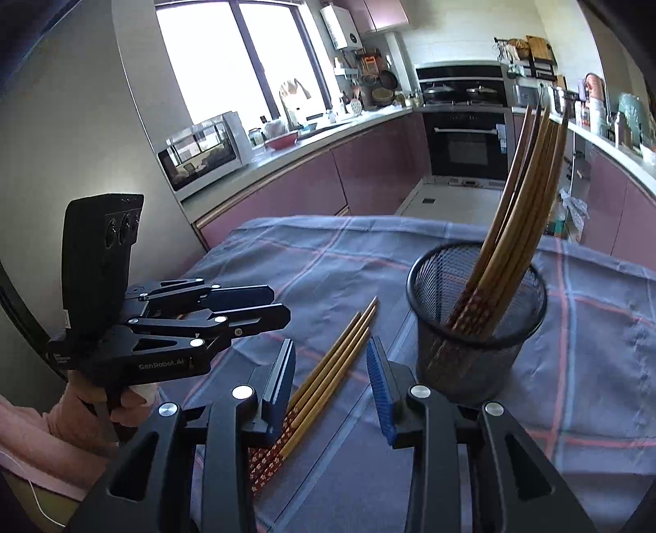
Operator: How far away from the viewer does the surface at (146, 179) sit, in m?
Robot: 0.411 meters
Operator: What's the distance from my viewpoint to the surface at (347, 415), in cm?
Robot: 18.1 centimeters
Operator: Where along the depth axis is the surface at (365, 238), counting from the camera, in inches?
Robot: 14.1 inches
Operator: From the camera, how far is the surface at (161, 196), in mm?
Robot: 452 millimeters
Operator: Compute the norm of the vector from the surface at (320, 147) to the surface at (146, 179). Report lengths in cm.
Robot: 77.8 centimeters
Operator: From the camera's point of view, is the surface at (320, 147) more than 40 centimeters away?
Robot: Yes
